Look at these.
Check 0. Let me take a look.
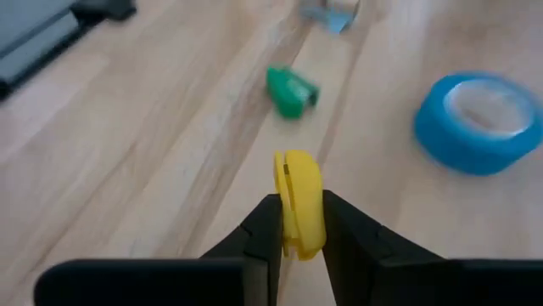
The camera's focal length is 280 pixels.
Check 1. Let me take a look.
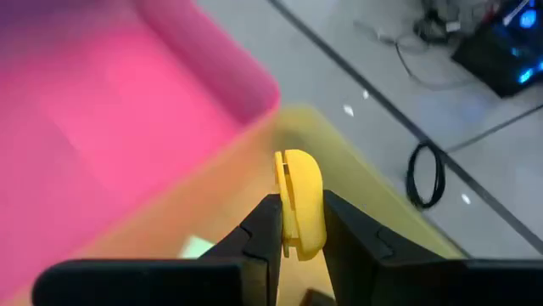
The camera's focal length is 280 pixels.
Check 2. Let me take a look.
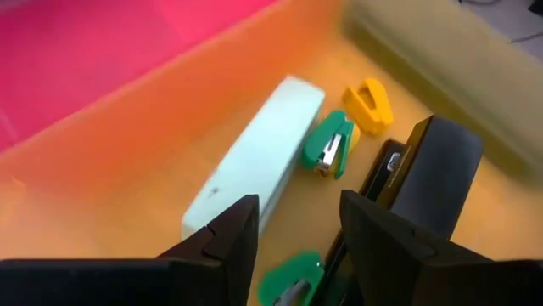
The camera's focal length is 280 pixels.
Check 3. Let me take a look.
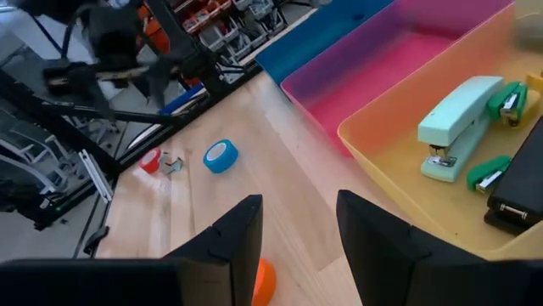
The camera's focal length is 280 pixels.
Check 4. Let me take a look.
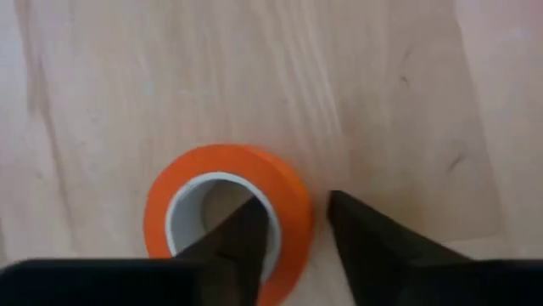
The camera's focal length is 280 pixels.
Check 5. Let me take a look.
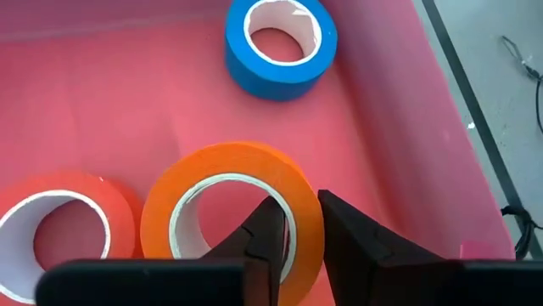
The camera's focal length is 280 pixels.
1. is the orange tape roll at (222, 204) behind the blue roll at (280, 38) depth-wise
no
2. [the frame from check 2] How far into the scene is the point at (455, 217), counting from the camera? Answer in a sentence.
It's roughly 0.128 m from the lens.
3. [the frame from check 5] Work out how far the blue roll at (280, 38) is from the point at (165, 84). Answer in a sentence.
It comes to 0.079 m.
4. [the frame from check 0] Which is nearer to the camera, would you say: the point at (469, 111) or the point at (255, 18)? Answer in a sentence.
That's the point at (469, 111).
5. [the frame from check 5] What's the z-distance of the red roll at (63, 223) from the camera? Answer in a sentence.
Its depth is about 0.133 m.
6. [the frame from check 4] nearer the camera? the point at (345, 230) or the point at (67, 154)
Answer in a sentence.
It looks like the point at (345, 230) is nearer.
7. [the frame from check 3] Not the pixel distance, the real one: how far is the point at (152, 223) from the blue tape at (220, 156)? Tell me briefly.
About 0.178 m.
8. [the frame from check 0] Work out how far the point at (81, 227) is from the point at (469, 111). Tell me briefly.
Looks like 0.227 m.
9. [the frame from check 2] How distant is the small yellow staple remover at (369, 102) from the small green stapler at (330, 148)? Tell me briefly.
Around 0.064 m.
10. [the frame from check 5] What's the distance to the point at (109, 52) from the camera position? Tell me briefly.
About 0.155 m from the camera.
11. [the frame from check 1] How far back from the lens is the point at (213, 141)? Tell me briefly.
0.223 m from the camera.
